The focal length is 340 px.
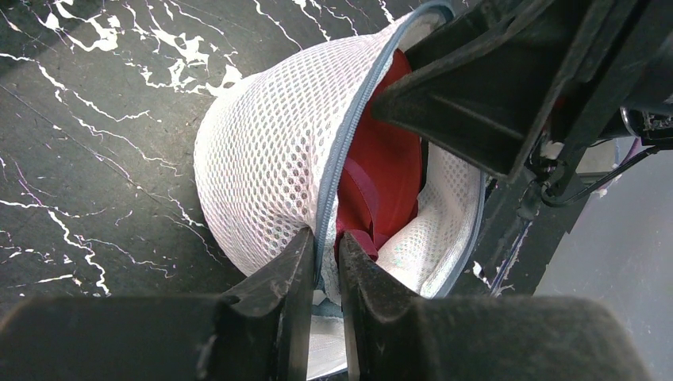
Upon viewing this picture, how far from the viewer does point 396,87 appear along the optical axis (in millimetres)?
167

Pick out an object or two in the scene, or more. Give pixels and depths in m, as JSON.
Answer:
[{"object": "bra", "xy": [381, 175], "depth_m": 0.197}]

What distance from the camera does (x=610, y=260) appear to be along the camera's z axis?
436 mm

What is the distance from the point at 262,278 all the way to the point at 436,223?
15.9 cm

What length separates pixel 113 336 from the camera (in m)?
0.03

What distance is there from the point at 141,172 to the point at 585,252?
485 mm

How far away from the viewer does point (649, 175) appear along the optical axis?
1.553ft

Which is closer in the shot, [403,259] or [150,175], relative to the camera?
[403,259]

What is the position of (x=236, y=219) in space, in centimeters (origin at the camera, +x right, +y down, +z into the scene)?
(-4.8, 1.3, 17.5)

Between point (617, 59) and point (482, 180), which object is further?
point (482, 180)

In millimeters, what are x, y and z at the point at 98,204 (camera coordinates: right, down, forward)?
(-151, 7, 220)

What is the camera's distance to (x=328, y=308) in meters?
0.15

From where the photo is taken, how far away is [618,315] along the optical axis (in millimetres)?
442

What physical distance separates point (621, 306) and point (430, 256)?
0.41 meters

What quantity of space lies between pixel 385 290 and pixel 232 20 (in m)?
0.25

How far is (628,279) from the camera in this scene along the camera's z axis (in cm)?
45.2

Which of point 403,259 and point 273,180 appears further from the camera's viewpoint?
point 403,259

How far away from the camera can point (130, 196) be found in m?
0.23
